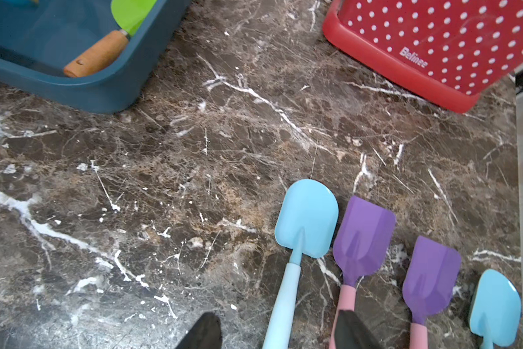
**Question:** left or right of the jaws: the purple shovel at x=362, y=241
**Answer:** right

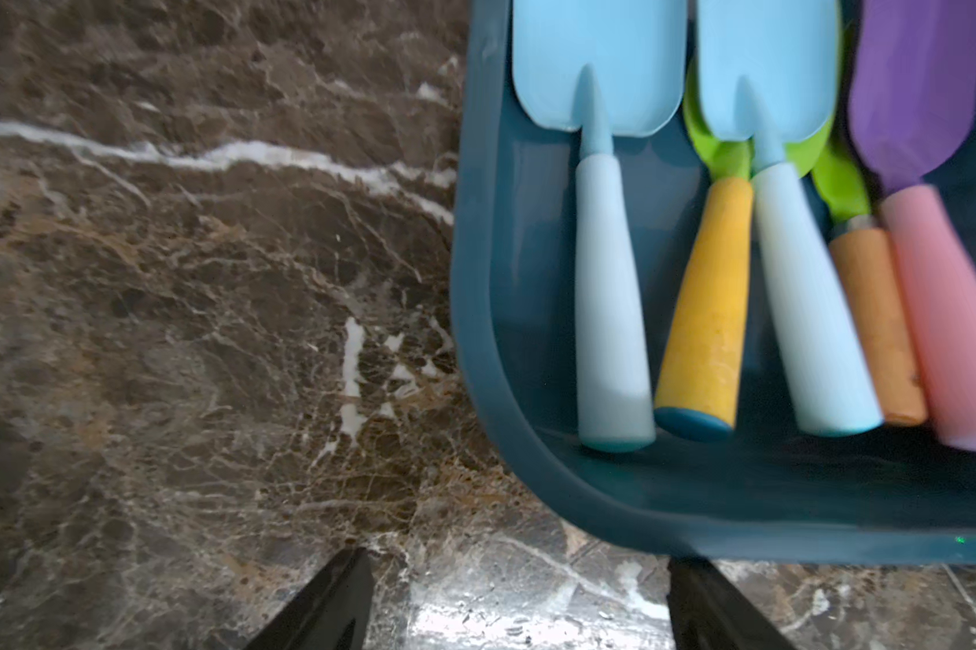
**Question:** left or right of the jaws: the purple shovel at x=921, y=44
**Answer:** right

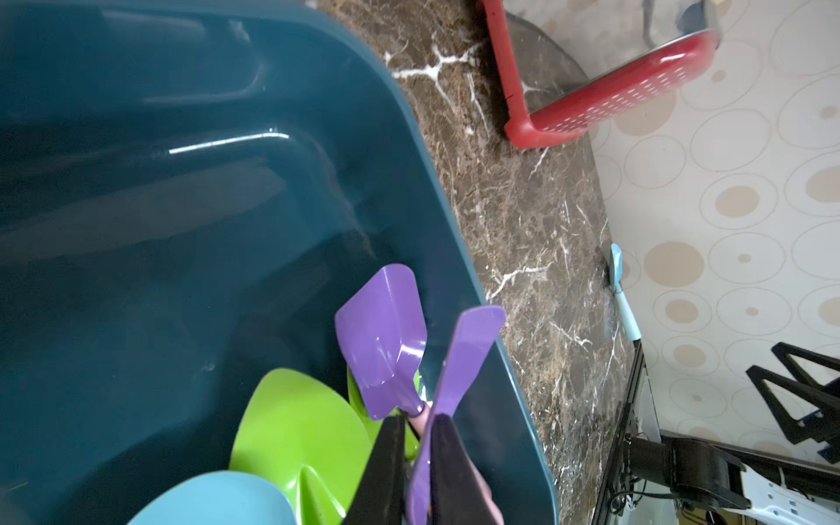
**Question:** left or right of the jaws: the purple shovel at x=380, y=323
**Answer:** left

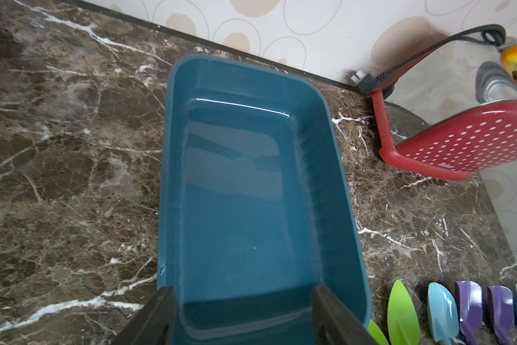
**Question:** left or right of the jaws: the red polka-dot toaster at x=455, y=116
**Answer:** right

